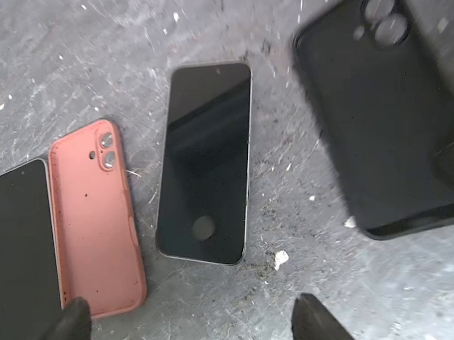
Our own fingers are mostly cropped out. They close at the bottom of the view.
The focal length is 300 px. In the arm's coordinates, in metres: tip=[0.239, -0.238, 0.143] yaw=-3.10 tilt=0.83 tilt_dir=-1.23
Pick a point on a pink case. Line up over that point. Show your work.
Pink case: pixel (97, 217)
Where the gripper would land: (246, 281)
Gap right in the image: about -0.125 m
Gap up in the image: about 0.047 m
Image right, in the arm's axes = (cos(yaw), sin(yaw)) = (cos(-3.10), sin(-3.10)) = (-0.999, -0.042)
Image up, in the arm's axes = (-sin(yaw), cos(yaw)) = (0.042, -0.999)
Move = gap right * image right + gap up * image up = -0.125 * (-0.999, -0.042) + 0.047 * (0.042, -0.999) = (0.127, -0.042) m
Goal = tip + move = (0.239, -0.238) + (0.127, -0.042) = (0.366, -0.280) m
Distance to move = sqrt(0.127^2 + (-0.042)^2) = 0.134 m
Lined up to begin with (within 0.02 m)? 0.134 >= 0.02, so no
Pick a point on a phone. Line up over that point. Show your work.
Phone: pixel (204, 166)
Where the gripper would land: (246, 281)
Gap right in the image: about -0.027 m
Gap up in the image: about 0.081 m
Image right, in the arm's axes = (cos(yaw), sin(yaw)) = (cos(-3.10), sin(-3.10)) = (-0.999, -0.042)
Image up, in the arm's axes = (-sin(yaw), cos(yaw)) = (0.042, -0.999)
Move = gap right * image right + gap up * image up = -0.027 * (-0.999, -0.042) + 0.081 * (0.042, -0.999) = (0.030, -0.080) m
Goal = tip + move = (0.239, -0.238) + (0.030, -0.080) = (0.269, -0.318) m
Distance to move = sqrt(0.030^2 + (-0.080)^2) = 0.085 m
Lined up to begin with (within 0.02 m)? 0.085 >= 0.02, so no
